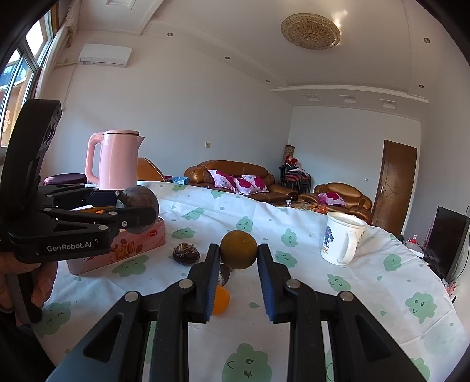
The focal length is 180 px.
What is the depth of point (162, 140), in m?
2.483
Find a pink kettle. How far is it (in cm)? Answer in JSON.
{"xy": [119, 145], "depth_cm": 42.8}
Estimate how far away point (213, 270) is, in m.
0.092
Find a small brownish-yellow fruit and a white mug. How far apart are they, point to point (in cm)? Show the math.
Small brownish-yellow fruit: at (238, 247), depth ≈ 11.3 cm
White mug: at (345, 230), depth ≈ 30.5 cm
Gap across the image ≈ 21.2 cm
Depth gap = 30.5 − 11.3 = 19.2 cm
Distance = √(gap across the image² + depth gap²) = √(21.2² + 19.2²) = 28.6 cm
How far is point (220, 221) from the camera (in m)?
0.470
